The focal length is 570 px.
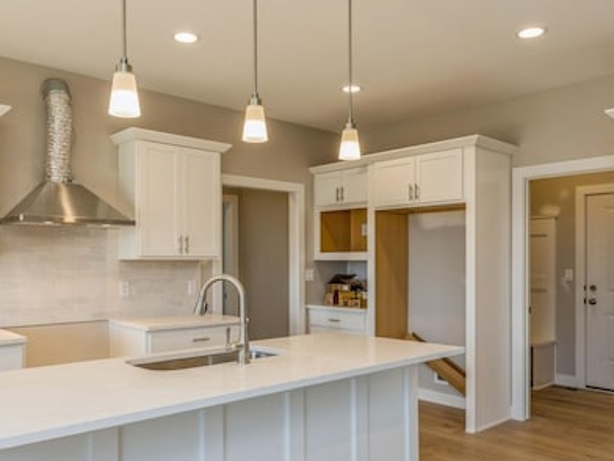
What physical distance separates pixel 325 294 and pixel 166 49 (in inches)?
119

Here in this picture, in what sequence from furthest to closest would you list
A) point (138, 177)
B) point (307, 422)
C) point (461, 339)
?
point (461, 339)
point (138, 177)
point (307, 422)

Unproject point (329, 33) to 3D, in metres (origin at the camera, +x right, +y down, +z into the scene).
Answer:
(0.13, -1.17, 3.52)

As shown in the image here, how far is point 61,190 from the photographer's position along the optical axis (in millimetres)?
3780

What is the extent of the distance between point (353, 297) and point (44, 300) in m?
2.82

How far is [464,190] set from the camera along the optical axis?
4.52 metres

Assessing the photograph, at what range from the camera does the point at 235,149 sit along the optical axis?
202 inches

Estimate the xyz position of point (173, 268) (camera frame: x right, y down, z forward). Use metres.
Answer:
(-1.09, 0.31, 4.61)

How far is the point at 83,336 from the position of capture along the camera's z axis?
4065mm

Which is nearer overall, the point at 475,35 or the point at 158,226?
the point at 475,35

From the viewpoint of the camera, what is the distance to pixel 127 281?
4.34 meters

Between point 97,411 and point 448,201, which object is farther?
point 448,201

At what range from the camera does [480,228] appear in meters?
4.49

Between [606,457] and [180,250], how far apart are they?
3.33m

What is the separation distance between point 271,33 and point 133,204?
157cm

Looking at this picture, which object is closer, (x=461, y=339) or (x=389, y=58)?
(x=389, y=58)

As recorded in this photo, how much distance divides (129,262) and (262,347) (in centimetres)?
186

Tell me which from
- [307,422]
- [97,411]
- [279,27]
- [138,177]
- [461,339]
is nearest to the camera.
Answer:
[97,411]

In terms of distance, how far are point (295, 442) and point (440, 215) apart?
3363 millimetres

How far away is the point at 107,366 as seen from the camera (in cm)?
235

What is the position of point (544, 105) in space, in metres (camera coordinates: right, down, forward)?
(1.90, -0.99, 4.69)

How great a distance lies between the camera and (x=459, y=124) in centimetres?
528

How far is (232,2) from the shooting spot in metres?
3.09
